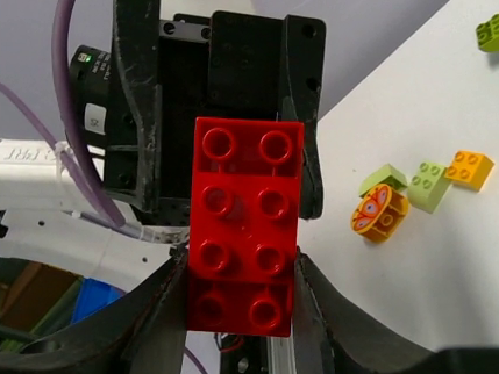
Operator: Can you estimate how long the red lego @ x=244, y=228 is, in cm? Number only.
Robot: 6.2
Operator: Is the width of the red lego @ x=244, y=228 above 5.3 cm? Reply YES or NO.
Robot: NO.
